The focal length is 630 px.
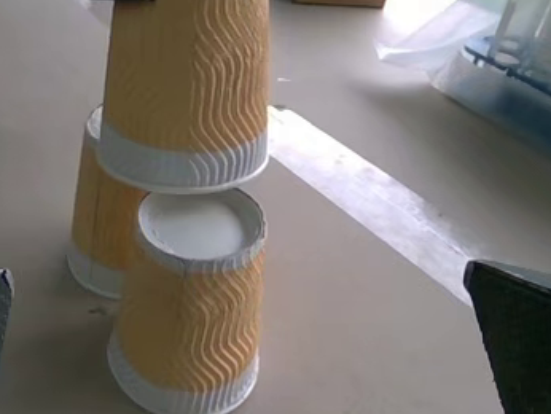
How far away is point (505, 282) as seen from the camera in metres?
0.095

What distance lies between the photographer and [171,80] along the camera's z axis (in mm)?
228

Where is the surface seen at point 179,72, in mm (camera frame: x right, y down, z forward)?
(-35, -49, 227)

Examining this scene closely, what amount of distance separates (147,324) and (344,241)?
163 millimetres

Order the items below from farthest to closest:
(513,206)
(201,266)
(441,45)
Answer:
1. (441,45)
2. (513,206)
3. (201,266)

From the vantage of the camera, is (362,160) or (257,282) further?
(362,160)

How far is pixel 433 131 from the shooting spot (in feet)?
1.663

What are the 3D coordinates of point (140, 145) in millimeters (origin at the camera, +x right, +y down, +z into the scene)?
(-52, -23, 239)

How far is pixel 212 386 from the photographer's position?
0.258 m

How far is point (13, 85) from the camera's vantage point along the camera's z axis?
1.520 feet

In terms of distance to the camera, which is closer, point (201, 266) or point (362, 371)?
point (201, 266)

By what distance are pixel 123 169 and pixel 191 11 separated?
0.217 ft

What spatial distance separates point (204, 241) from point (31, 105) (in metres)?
0.269

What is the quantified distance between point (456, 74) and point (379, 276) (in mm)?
253

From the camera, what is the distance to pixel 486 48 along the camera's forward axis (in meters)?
0.522

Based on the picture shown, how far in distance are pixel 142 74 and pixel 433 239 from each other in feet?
0.755

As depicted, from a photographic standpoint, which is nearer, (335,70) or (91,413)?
(91,413)

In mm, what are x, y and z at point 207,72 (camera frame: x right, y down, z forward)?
(-25, -49, 229)

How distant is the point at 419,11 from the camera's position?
2.320ft

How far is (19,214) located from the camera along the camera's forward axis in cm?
34.8

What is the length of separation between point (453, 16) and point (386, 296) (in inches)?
11.05

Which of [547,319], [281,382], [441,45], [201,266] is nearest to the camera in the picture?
[547,319]

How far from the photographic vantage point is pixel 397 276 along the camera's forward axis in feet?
1.186
